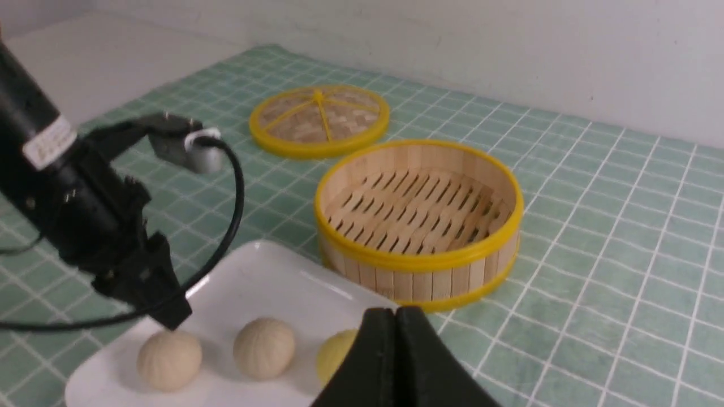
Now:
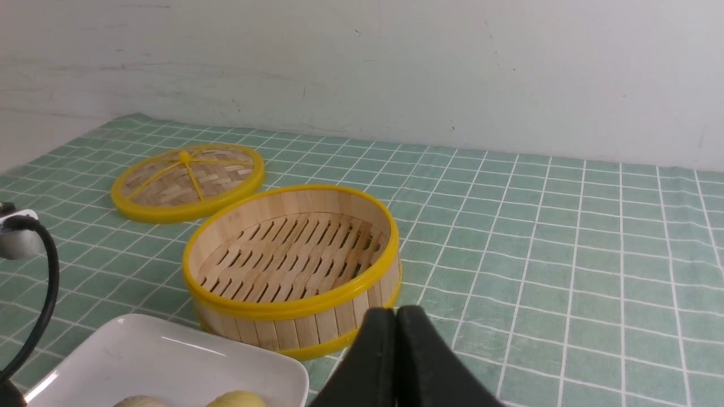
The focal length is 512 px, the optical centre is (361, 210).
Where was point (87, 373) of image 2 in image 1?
[225, 287]
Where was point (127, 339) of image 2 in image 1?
[260, 262]
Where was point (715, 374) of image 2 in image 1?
out of view
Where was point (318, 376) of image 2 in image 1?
hidden
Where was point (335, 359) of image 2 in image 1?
[443, 318]
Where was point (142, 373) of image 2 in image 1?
[271, 295]
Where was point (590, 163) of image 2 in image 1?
out of view
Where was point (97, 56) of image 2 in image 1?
out of view
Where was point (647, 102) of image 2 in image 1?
out of view
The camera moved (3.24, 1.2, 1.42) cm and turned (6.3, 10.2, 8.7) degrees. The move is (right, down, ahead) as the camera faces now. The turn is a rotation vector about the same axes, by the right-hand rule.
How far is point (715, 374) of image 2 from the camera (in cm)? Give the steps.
Same point in image 1: out of view, so can't triangulate
Depth: about 41.1 cm
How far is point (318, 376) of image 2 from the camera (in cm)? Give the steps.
Same point in image 1: hidden, so can't triangulate
Depth: about 42.5 cm
